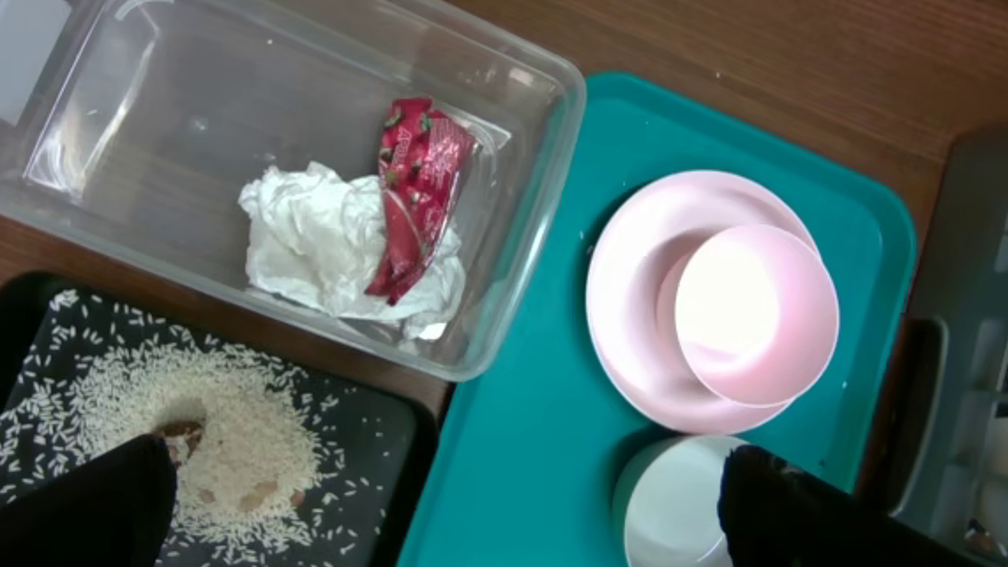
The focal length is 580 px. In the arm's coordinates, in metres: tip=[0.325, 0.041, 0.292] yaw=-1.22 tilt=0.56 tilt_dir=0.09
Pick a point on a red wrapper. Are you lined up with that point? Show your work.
Red wrapper: at (426, 142)
Spot straight below the gripper: (381, 359)
Gap right in the image: about 0.026 m
Gap up in the image: about 0.132 m
Image right, in the arm's axes = (cos(yaw), sin(yaw)) = (cos(-1.22), sin(-1.22)) = (0.344, -0.939)
Image up, in the arm's axes = (-sin(yaw), cos(yaw)) = (0.939, 0.344)
Move = gap right * image right + gap up * image up = 0.026 * (0.344, -0.939) + 0.132 * (0.939, 0.344) = (0.133, 0.021) m
New position = tip + move = (0.325, 0.041) + (0.133, 0.021) = (0.458, 0.062) m
Length of the move = sqrt(0.133^2 + 0.021^2) = 0.135 m
Lined up (within 0.02 m)? 0.135 >= 0.02, so no
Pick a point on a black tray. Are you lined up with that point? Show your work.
Black tray: at (18, 324)
Spot straight below the gripper: (381, 359)
Gap right in the image: about -0.222 m
Gap up in the image: about 0.015 m
Image right, in the arm's axes = (cos(yaw), sin(yaw)) = (cos(-1.22), sin(-1.22)) = (0.344, -0.939)
Image up, in the arm's axes = (-sin(yaw), cos(yaw)) = (0.939, 0.344)
Move = gap right * image right + gap up * image up = -0.222 * (0.344, -0.939) + 0.015 * (0.939, 0.344) = (-0.062, 0.214) m
New position = tip + move = (0.325, 0.041) + (-0.062, 0.214) = (0.263, 0.255) m
Length of the move = sqrt((-0.062)^2 + 0.214^2) = 0.223 m
Lined up (within 0.02 m)? 0.223 >= 0.02, so no
